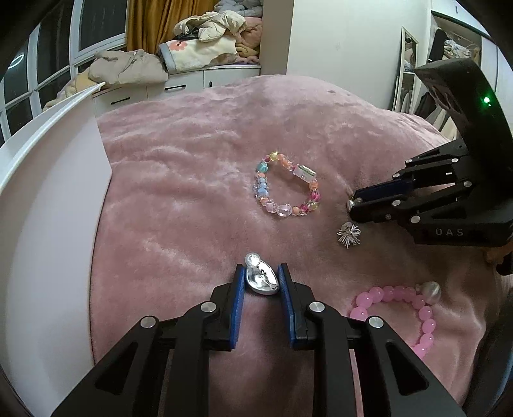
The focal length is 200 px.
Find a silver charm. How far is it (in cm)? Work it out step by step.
Location: (260, 279)
Endpoints: (253, 252), (266, 295)
Size in the image = sqrt((266 - 253)^2 + (295 - 252)^2) = 45 px
True size ≈ 2.8 cm
Depth = focal length * true size / size in the image = 200 * 2.8 / 45 = 12.4 cm
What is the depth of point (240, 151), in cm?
20.4
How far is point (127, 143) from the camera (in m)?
0.193
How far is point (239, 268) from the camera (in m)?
0.114
